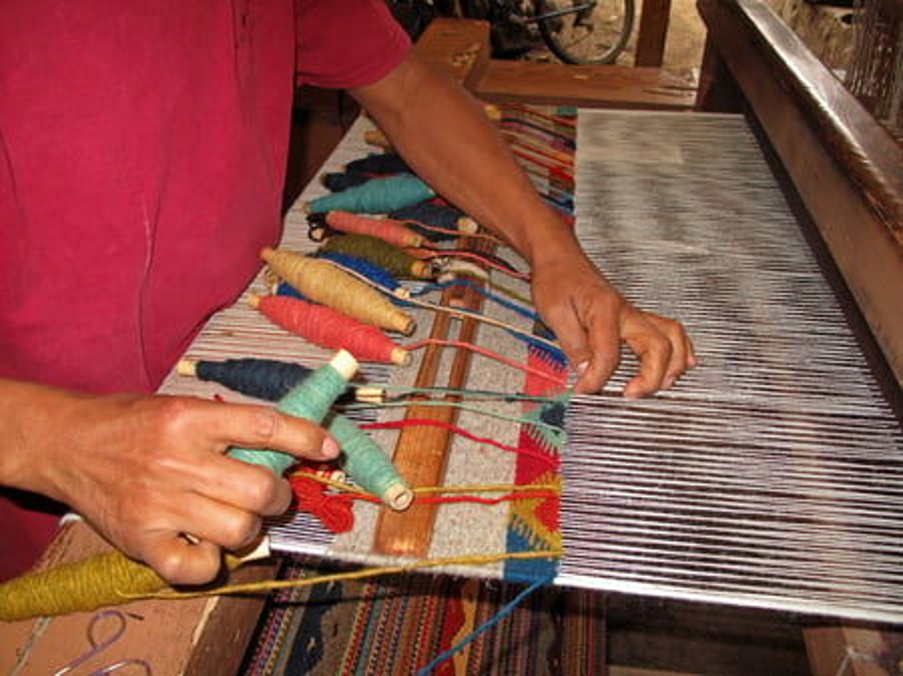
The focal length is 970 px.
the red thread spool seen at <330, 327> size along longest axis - 207 millimetres
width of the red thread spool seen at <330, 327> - 44 millimetres
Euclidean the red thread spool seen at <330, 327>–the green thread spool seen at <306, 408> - 258 millimetres
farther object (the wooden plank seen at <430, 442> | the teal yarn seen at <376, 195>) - The teal yarn
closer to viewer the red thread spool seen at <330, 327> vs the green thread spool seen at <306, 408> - The green thread spool
